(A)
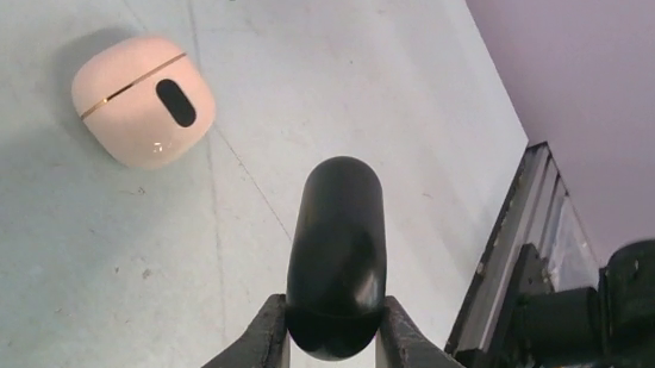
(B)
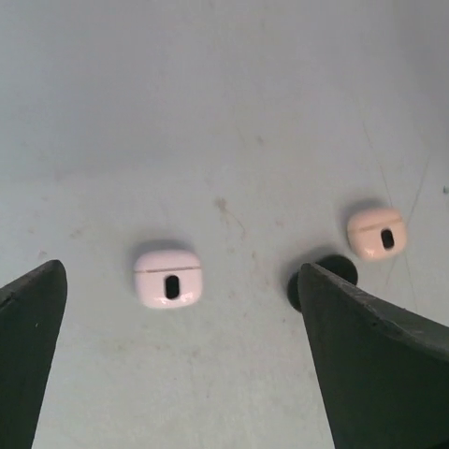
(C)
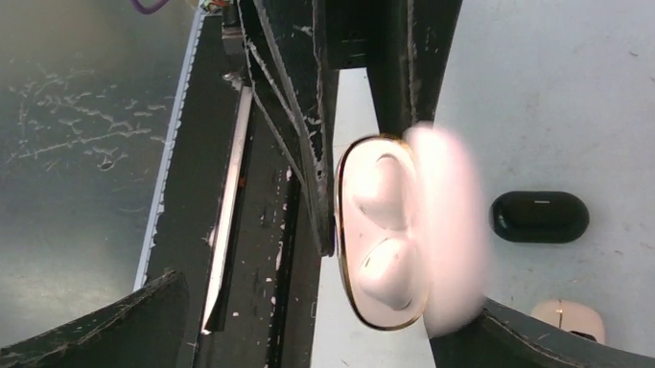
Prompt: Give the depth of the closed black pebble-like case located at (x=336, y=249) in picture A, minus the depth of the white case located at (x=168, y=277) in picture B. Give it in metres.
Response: -0.183 meters

